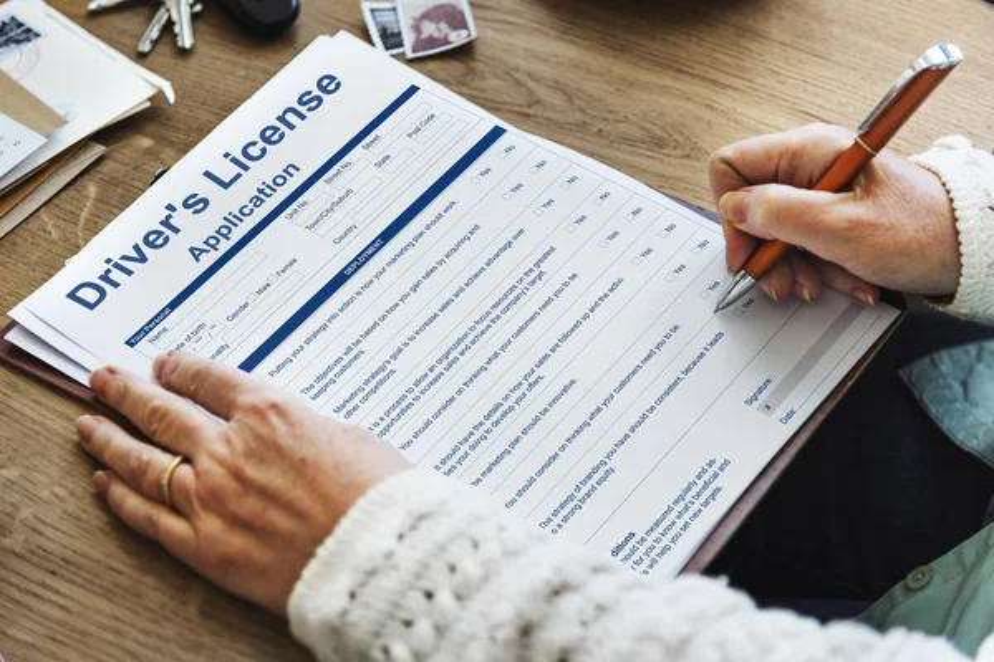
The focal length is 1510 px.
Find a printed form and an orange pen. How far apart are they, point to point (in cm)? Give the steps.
Printed form: at (463, 305), depth ≈ 59.2 cm
Orange pen: at (857, 153), depth ≈ 57.8 cm
Gap across the image ≈ 16.2 cm
Depth gap = 59.2 - 57.8 = 1.4 cm
Total distance = sqrt(gap across the image^2 + depth gap^2) = sqrt(16.2^2 + 1.4^2) = 16.3 cm
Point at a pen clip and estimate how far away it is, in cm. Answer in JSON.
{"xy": [913, 71], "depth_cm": 54.5}
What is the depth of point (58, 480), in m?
0.564
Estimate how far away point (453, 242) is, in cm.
60.7
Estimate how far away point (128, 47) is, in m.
0.663
